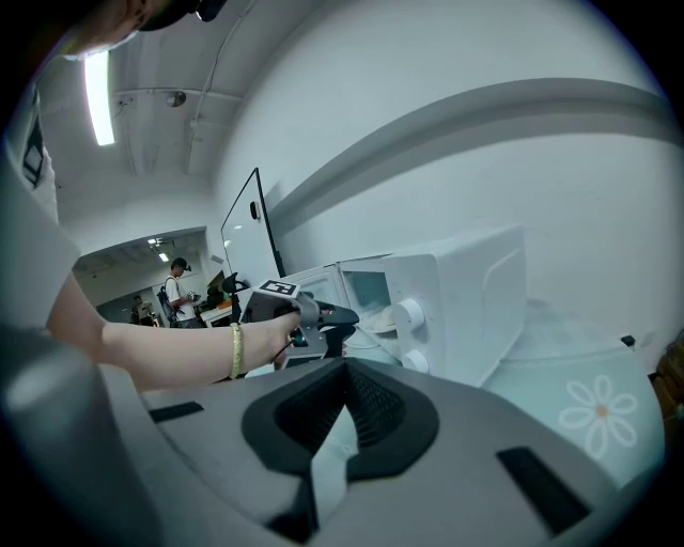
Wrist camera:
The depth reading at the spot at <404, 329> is 216 mm.
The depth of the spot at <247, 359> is 167 mm.
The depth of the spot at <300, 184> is 857 mm.
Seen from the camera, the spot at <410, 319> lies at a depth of 173 mm.
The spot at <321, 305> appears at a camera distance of 279 mm.
